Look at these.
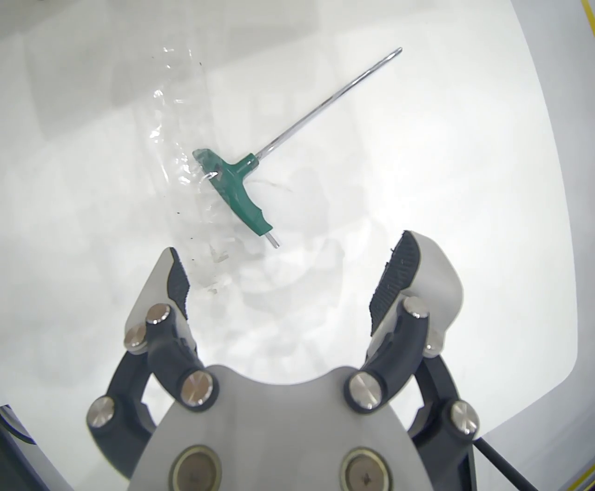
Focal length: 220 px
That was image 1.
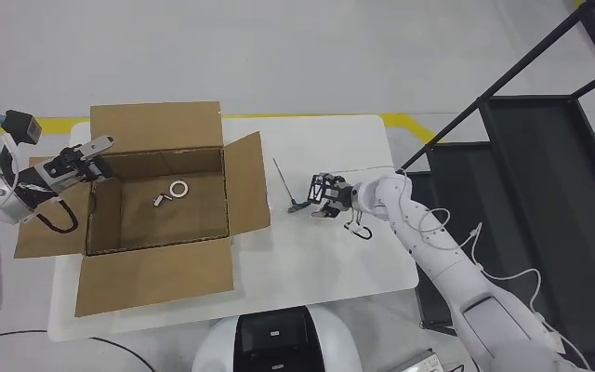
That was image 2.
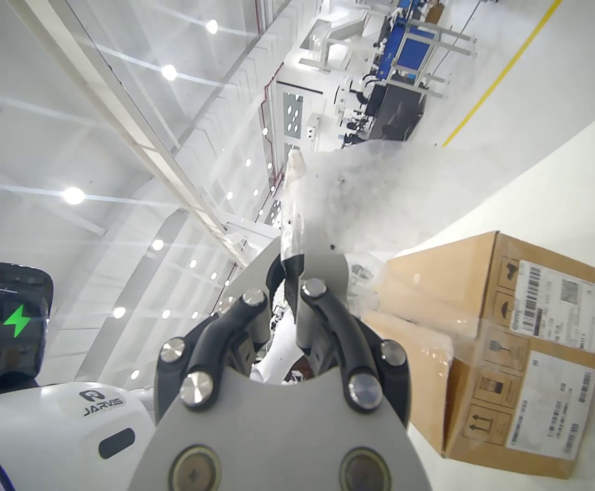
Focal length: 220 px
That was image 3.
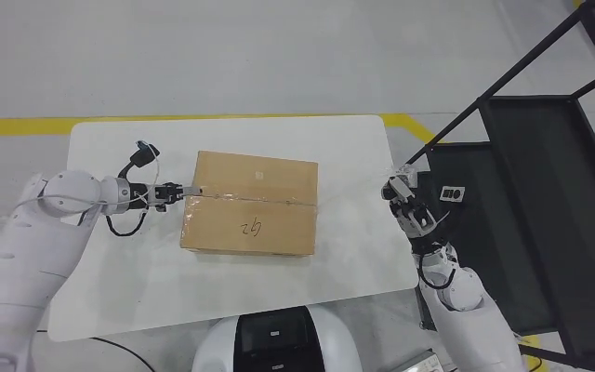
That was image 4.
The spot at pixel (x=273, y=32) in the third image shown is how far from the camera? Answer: 449.7 cm
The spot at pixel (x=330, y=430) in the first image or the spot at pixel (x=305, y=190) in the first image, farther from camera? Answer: the spot at pixel (x=305, y=190) in the first image
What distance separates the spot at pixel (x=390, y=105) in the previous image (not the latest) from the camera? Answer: 343.2 cm
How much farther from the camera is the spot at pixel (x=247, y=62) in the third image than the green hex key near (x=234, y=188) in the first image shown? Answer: 416.8 cm
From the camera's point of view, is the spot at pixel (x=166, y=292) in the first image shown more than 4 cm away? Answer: yes
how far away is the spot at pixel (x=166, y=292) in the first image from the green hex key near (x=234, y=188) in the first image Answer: 9.2 cm
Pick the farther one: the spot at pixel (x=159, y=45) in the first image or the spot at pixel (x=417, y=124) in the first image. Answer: the spot at pixel (x=417, y=124) in the first image
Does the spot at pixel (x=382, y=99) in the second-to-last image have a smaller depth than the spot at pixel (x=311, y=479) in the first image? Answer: no
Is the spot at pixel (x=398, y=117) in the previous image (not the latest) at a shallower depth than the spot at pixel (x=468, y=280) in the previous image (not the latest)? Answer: no
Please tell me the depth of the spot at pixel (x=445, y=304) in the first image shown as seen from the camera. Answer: 7.3 cm
